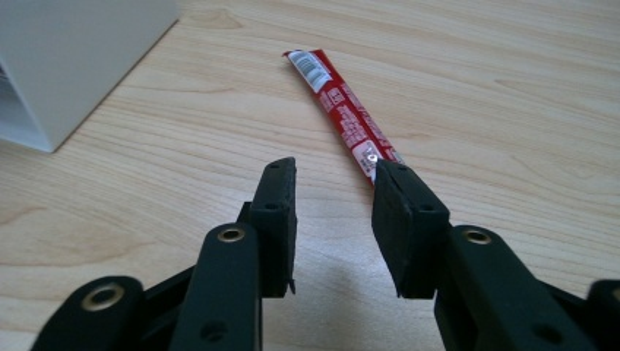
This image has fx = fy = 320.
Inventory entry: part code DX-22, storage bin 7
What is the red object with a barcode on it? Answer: It is a small sealed packet with printing on it.
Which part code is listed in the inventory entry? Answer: The part code listed is DX-22.
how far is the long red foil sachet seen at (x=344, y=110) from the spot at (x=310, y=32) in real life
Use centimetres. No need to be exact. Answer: About 9 cm.
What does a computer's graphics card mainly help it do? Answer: Draw images on the screen
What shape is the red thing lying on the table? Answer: It is long and narrow, like a stick.
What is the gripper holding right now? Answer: Nothing
